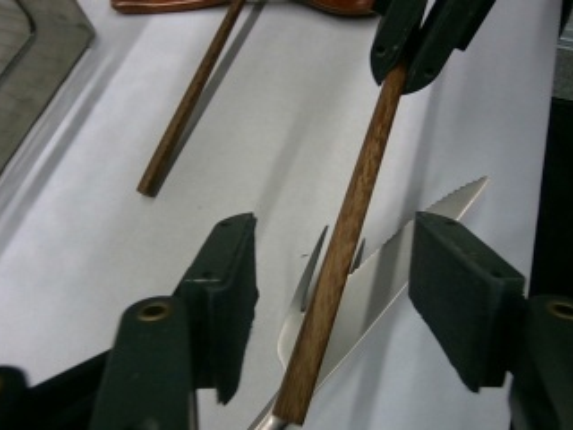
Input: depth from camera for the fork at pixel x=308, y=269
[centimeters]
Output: 17.5 centimetres
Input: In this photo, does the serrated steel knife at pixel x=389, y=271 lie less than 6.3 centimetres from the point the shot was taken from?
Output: No
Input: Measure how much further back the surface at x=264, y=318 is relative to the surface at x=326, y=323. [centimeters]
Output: 8.4 centimetres
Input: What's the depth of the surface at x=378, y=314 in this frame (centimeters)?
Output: 15.0 centimetres
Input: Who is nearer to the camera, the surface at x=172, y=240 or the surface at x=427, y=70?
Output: The surface at x=427, y=70
